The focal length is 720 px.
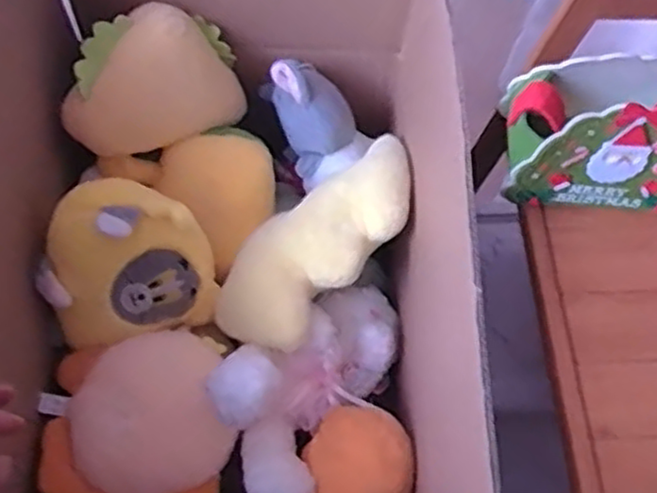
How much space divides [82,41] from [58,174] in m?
0.144

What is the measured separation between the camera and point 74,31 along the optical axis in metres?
0.747

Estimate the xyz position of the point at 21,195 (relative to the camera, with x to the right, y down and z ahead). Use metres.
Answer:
(-0.287, -0.048, 0.672)

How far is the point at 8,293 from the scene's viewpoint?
2.324ft

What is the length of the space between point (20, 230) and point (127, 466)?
25.3 centimetres

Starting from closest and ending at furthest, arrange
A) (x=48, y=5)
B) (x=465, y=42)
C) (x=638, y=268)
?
(x=638, y=268) < (x=48, y=5) < (x=465, y=42)

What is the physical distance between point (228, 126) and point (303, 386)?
0.313 meters

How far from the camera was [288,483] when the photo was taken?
2.385ft

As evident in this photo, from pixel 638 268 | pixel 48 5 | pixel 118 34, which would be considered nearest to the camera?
pixel 638 268

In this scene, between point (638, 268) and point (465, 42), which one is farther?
point (465, 42)

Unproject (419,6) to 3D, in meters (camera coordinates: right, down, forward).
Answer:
(0.100, -0.264, 0.797)

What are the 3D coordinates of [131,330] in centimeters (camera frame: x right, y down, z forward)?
(-21.0, 8.9, 76.9)

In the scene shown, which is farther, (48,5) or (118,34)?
(118,34)

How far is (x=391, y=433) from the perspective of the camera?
73.7 cm

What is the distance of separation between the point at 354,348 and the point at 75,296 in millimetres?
302

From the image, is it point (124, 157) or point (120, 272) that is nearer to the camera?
point (120, 272)

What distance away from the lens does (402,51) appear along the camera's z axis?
0.852 m

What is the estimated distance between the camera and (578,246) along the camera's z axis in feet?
2.044

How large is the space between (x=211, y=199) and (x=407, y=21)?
30.8cm

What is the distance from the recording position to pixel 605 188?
0.611m

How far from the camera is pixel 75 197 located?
27.90 inches

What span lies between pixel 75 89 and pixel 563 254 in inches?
19.97

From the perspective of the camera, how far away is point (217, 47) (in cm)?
83.1
